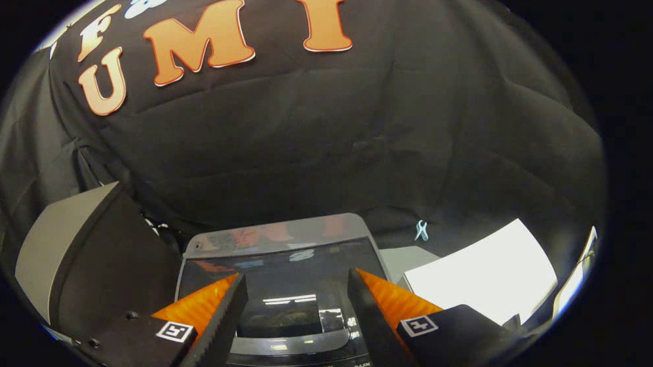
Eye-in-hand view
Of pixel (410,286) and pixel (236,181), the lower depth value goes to pixel (410,286).
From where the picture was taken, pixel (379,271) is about 0.330 m away.
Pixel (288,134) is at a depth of 0.748 m.
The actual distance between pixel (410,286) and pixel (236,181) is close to 0.762 m.
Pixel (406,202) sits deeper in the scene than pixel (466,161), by 0.252 m.
